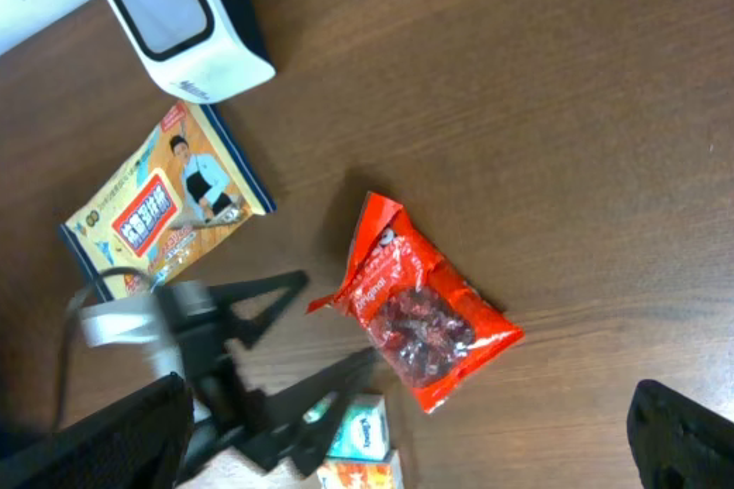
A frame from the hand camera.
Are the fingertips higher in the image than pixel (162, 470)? Yes.
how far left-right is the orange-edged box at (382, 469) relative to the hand Approximately 2.4 centimetres to the left.
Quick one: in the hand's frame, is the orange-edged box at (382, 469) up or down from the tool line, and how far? You'd move 28.0 centimetres down.
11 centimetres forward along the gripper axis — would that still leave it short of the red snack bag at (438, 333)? Yes
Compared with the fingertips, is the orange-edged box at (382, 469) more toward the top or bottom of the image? The orange-edged box at (382, 469) is closer to the bottom edge than the fingertips.
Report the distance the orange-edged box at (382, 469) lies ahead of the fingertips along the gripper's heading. Roughly 20.4 centimetres ahead of the tips.
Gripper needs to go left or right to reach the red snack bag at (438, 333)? My answer: right.
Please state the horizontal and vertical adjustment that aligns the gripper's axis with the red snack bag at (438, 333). It's 2.2 centimetres to the right and 14.7 centimetres down in the gripper's frame.
